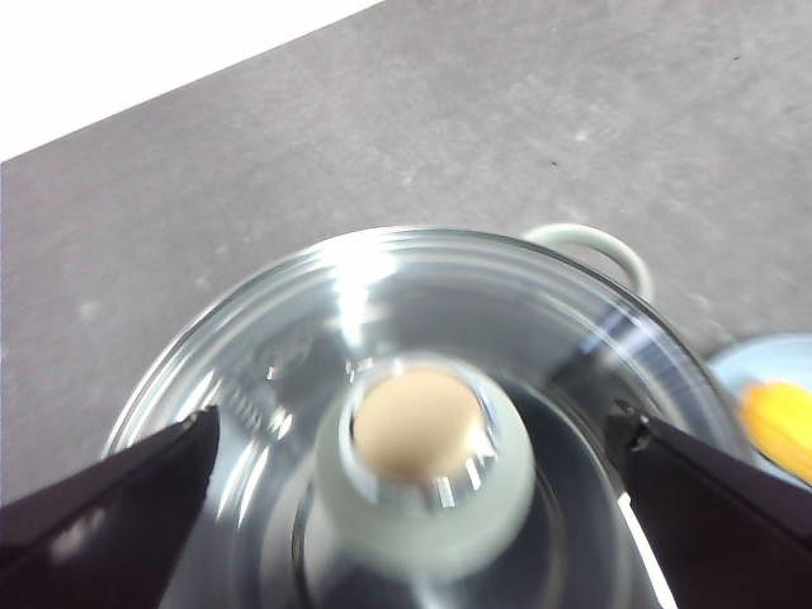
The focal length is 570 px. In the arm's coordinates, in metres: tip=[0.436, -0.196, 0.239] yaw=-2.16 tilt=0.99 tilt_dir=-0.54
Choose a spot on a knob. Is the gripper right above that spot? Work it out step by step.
Knob: at (421, 458)
Going straight down, the gripper lands at: (424, 472)
Error right in the picture ≈ 0.000 m
Error up in the picture ≈ 0.004 m
Picture right, in the arm's axes = (cos(yaw), sin(yaw)) = (cos(-2.16), sin(-2.16)) = (-0.556, -0.831)
Picture up, in the arm's axes = (-sin(yaw), cos(yaw)) = (0.831, -0.556)
Move = error right × picture right + error up × picture up = 0.000 × (-0.556, -0.831) + 0.004 × (0.831, -0.556) = (0.003, -0.002) m
Goal = tip + move = (0.436, -0.196) + (0.003, -0.002) = (0.439, -0.198) m
Distance to move = √(0.003² + (-0.002)²) = 0.004 m
Lined up (within 0.02 m)? 0.004 < 0.02, so yes
